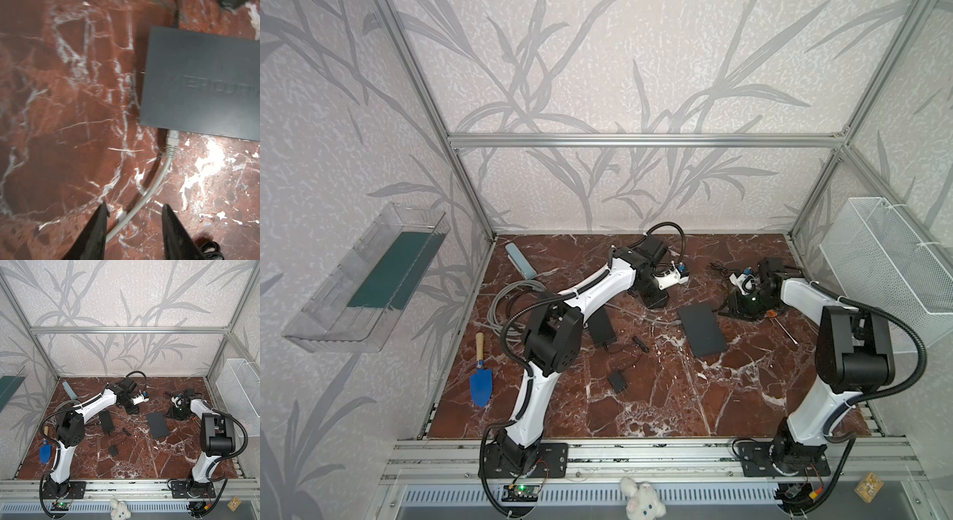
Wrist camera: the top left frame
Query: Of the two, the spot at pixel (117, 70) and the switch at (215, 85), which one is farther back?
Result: spot at pixel (117, 70)
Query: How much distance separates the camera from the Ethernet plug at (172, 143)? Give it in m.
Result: 0.164
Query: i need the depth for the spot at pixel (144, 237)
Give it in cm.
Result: 18.2
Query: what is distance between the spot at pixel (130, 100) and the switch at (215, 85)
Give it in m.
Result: 0.097
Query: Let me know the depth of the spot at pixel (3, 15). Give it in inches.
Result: 7.3
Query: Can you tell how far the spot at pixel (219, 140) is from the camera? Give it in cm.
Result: 18.0
